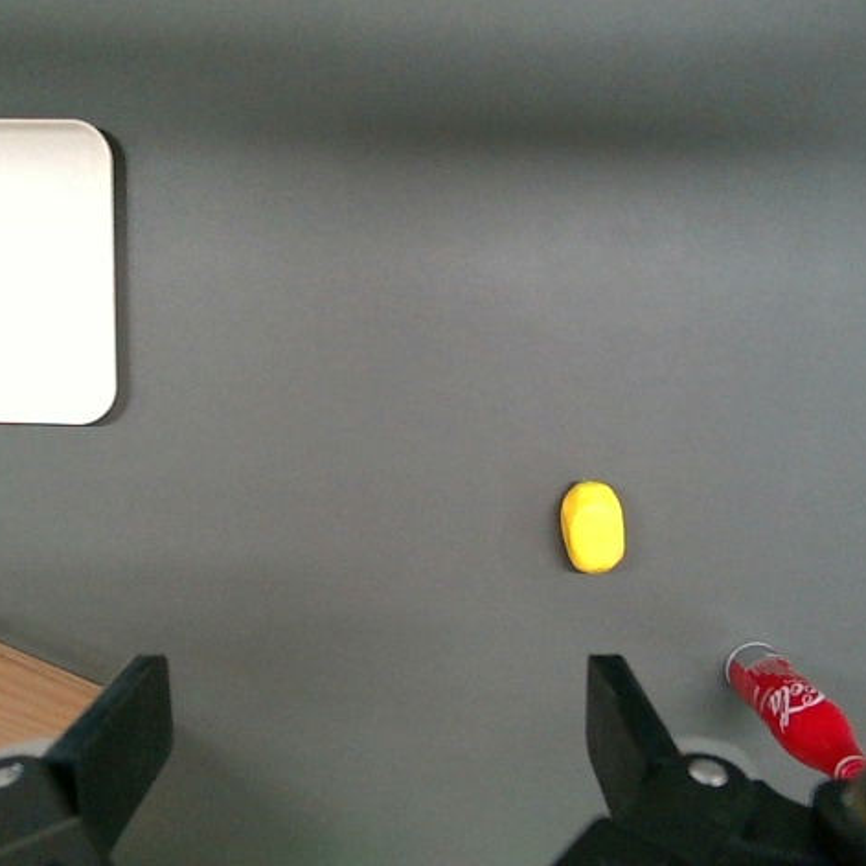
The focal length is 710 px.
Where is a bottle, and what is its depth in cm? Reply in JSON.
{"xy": [813, 729], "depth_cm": 51.3}
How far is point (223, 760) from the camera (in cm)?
66.9
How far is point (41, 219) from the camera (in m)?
0.624
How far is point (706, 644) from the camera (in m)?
0.641
